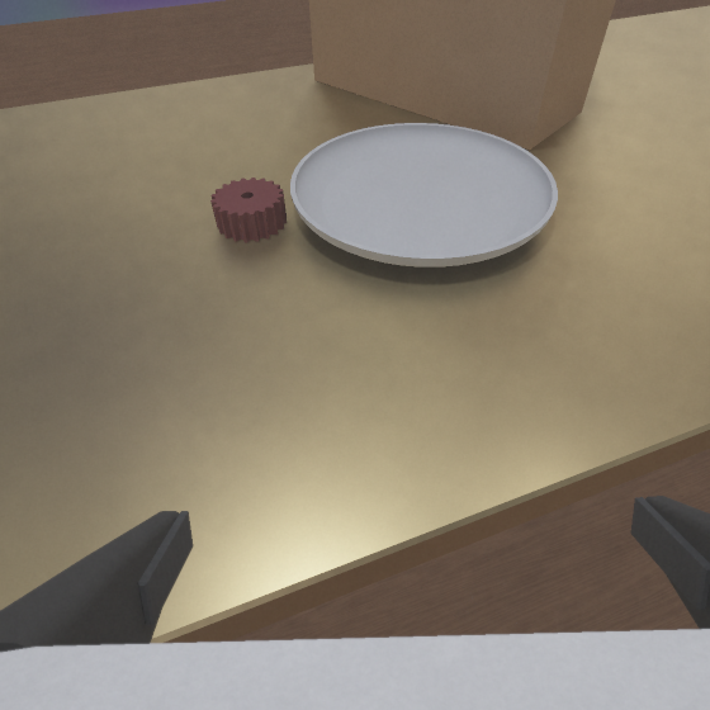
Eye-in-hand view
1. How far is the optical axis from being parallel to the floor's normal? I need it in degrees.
Approximately 43°
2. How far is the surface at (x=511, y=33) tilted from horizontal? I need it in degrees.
Approximately 90°
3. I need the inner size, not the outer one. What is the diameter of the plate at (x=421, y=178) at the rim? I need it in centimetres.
Approximately 17.7 cm
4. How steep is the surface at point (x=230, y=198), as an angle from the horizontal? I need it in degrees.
Approximately 0°
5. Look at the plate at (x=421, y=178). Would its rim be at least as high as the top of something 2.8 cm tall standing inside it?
No
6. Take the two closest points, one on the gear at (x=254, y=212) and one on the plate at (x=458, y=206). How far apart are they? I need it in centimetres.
Approximately 0.5 cm
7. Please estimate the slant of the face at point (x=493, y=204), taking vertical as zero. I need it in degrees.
Approximately 90°
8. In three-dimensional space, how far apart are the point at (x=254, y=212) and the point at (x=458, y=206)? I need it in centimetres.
Approximately 14.3 cm
